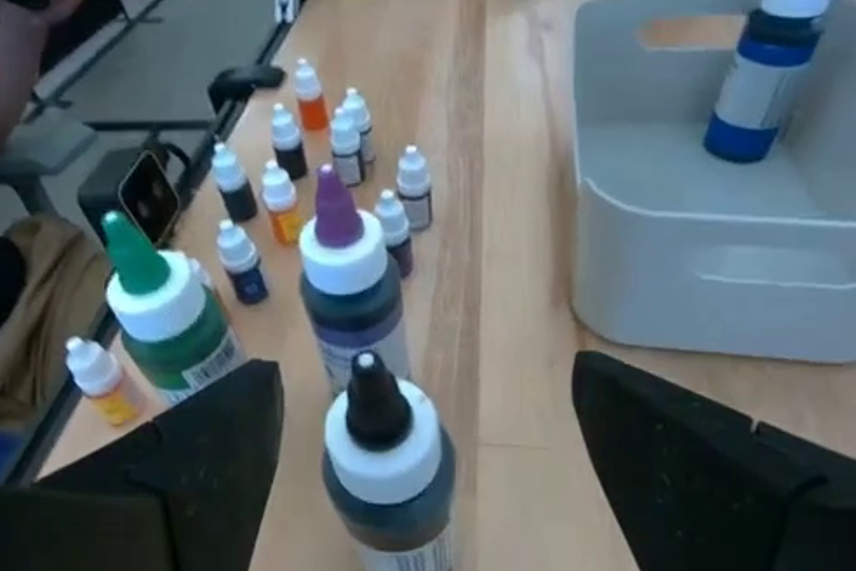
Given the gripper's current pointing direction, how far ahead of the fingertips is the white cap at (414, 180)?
Measured along the approach axis, the fingertips are short of the white cap at (414, 180) by 20.0 cm.

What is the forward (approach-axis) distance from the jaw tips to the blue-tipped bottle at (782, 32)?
In the gripper's forward direction, the gap from the tips to the blue-tipped bottle at (782, 32) measures 20.0 cm.

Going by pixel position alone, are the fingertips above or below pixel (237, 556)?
The fingertips appear above pixel (237, 556) in the frame.

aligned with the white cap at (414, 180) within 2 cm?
Yes.

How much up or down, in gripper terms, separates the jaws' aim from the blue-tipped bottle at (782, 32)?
The gripper's vertical error to the blue-tipped bottle at (782, 32), expressed in its own frame, is 7.1 cm up.

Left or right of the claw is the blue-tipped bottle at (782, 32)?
To line up with the blue-tipped bottle at (782, 32), the gripper must shift right.

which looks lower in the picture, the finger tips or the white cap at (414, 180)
In the picture, the finger tips appear lower than the white cap at (414, 180).

